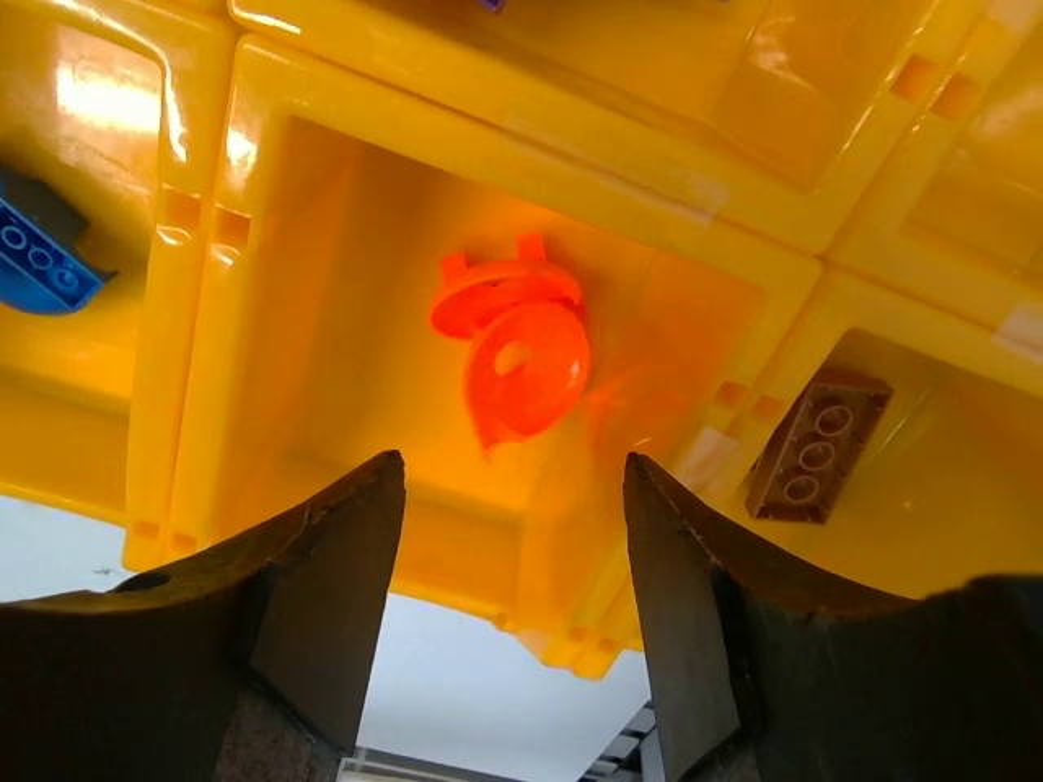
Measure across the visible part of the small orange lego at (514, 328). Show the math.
True size ≈ 5.8 cm
Endpoints: (488, 262), (554, 424)
Size in the image = sqrt((554 - 488)^2 + (424 - 262)^2) = 175 px
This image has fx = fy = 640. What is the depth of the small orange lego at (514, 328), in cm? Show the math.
Depth = focal length * true size / size in the image = 640 * 5.8 / 175 = 21.2 cm
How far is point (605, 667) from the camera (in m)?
0.193
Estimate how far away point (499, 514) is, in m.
0.258
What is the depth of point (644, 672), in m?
0.326
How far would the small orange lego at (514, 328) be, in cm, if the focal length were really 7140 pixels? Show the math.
Depth = focal length * true size / size in the image = 7140 * 5.8 / 175 = 236.6 cm
